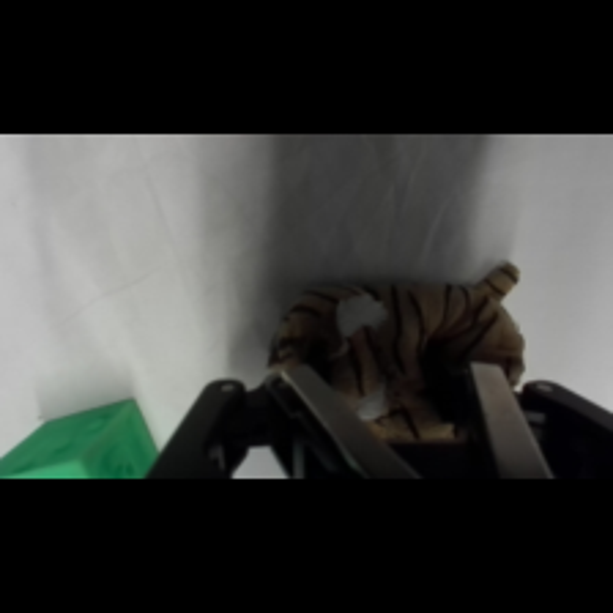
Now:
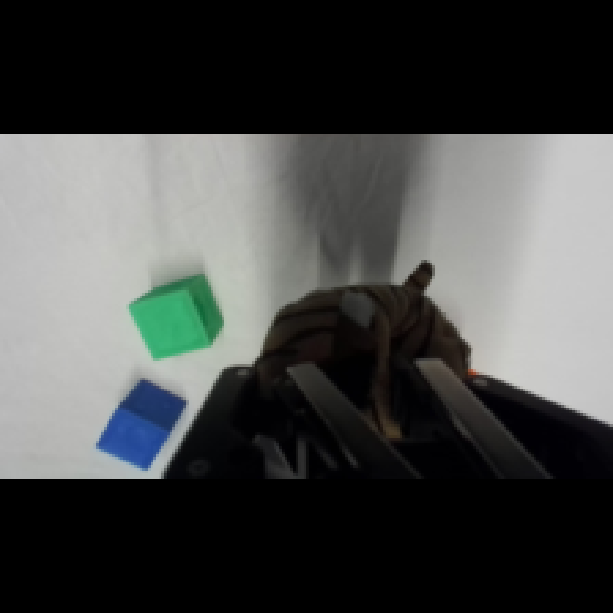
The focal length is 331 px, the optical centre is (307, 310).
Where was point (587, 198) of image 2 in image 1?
out of view
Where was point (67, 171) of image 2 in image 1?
out of view
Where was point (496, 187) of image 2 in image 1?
out of view
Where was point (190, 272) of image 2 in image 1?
[110, 397]
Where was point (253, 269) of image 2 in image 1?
hidden
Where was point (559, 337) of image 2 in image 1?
out of view
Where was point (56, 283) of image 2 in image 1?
out of view
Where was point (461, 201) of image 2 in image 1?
[566, 285]
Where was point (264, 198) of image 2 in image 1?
[238, 279]
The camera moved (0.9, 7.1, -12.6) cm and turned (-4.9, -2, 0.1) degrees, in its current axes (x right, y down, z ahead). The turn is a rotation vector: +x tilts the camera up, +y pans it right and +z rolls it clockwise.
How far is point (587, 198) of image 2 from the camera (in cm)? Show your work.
Same point in image 1: out of view, so can't triangulate
Depth ≈ 30.2 cm
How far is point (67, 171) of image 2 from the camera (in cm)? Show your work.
Same point in image 1: out of view, so can't triangulate
Depth ≈ 29.2 cm
